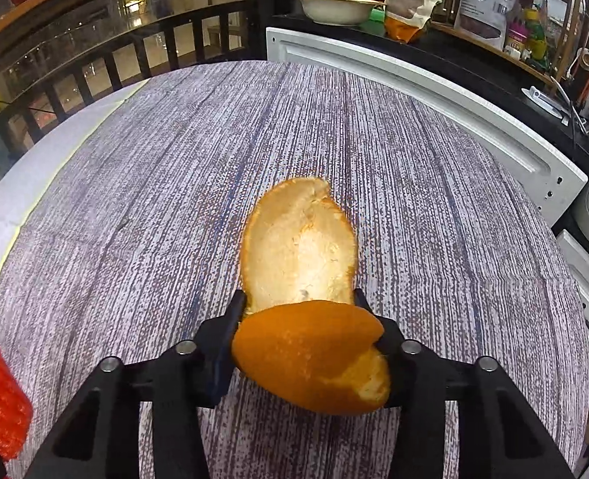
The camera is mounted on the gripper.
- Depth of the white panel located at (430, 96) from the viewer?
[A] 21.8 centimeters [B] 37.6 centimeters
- B
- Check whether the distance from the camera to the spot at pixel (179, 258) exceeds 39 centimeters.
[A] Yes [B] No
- B
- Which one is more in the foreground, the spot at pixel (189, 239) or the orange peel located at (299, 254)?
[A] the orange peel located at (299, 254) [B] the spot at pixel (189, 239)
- A
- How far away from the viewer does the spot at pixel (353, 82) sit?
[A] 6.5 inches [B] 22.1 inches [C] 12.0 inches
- C
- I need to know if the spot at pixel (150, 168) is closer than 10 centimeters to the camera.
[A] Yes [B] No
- B
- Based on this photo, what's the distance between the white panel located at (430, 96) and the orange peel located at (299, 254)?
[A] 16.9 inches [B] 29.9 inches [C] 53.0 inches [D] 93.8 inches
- A
